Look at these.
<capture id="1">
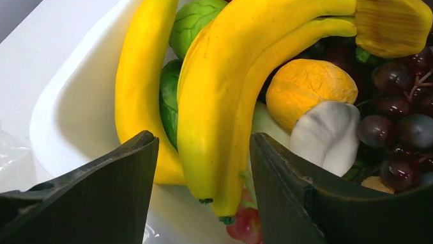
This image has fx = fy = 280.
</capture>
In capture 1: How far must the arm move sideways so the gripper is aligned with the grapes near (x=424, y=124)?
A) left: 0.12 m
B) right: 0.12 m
B)
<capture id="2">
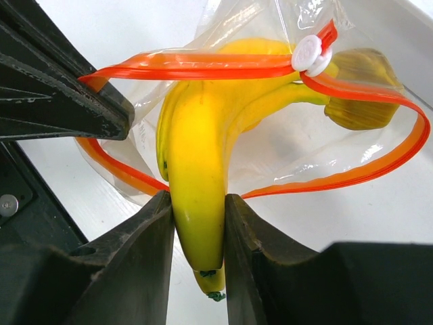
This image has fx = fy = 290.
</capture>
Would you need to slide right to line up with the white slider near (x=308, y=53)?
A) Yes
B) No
A)
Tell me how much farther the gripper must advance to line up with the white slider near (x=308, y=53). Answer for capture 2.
0.03 m
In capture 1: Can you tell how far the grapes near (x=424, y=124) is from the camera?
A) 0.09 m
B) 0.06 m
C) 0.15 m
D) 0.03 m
C)
